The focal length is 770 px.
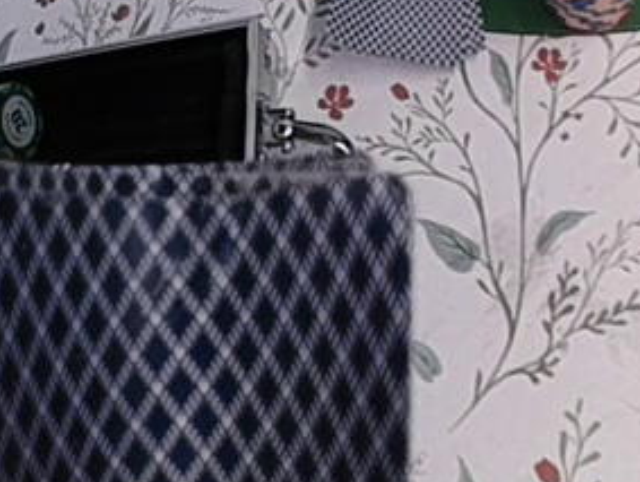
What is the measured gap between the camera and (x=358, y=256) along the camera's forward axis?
0.064 m

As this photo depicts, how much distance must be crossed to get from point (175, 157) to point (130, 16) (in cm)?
10.5

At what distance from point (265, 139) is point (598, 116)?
138 mm

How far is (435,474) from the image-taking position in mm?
281

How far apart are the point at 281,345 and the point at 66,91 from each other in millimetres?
330

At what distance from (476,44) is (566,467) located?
0.578 ft

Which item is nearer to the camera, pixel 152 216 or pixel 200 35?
pixel 152 216

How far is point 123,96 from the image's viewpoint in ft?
1.147

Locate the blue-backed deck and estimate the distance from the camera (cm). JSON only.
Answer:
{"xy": [123, 422], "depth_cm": 5.9}

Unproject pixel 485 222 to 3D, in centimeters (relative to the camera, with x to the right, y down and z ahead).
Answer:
(6.6, -0.6, 30.4)

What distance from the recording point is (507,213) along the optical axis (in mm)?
302

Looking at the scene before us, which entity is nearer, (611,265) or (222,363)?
(222,363)

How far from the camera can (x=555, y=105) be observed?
309mm

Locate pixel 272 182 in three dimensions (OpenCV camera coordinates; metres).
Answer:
(-0.004, -0.005, 0.061)

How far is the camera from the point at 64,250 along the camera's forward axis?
5.6cm

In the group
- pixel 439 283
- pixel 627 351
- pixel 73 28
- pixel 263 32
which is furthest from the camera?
pixel 73 28

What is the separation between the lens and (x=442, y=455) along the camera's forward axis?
0.926 feet

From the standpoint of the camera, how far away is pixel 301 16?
1.173ft
